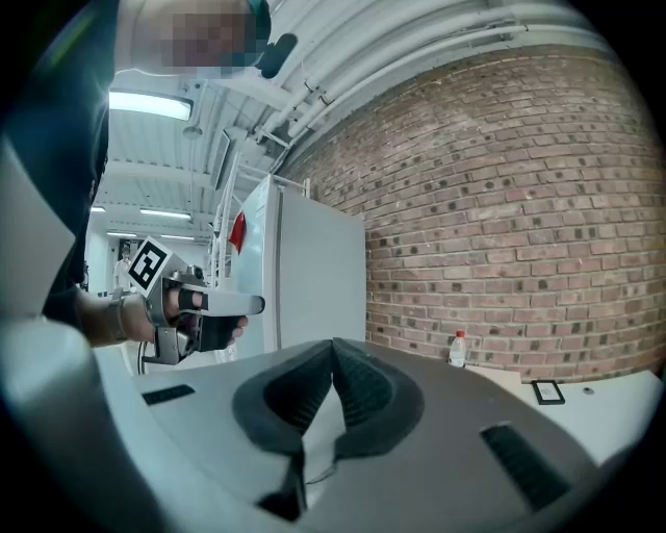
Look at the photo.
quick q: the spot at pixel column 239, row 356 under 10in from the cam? no
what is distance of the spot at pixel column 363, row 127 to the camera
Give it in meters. 0.946m
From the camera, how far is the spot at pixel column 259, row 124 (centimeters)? 132.8cm
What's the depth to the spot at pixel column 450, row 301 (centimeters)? 58.8cm
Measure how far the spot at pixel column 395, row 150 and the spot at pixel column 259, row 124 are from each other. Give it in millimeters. 1586mm
